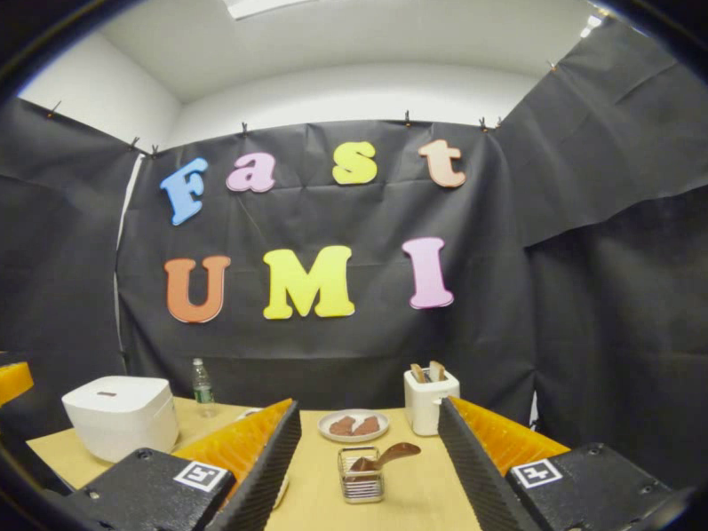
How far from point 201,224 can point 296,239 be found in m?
0.452

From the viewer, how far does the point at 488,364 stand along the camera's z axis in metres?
0.964

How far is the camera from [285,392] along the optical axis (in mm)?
970

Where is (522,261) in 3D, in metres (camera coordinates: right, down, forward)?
(0.699, -0.034, 1.041)

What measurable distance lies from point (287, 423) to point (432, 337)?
3.190ft

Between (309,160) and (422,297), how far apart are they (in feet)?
2.752

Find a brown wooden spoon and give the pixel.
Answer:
(387,455)

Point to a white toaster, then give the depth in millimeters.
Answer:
(432,401), 601 millimeters

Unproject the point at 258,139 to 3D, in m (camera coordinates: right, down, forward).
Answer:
(-0.476, -0.718, 1.239)

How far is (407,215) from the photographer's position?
1.145 m

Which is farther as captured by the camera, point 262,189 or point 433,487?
point 262,189

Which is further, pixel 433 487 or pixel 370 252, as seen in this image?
pixel 370 252

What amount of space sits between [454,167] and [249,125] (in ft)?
3.523

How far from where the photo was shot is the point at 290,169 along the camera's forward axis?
3.977ft

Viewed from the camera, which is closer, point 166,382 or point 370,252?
point 166,382

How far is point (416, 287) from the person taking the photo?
1.053 metres

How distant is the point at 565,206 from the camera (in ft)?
2.634

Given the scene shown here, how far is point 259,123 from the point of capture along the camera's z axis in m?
1.288

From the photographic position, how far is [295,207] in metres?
1.164

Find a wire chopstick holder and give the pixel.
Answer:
[361, 481]
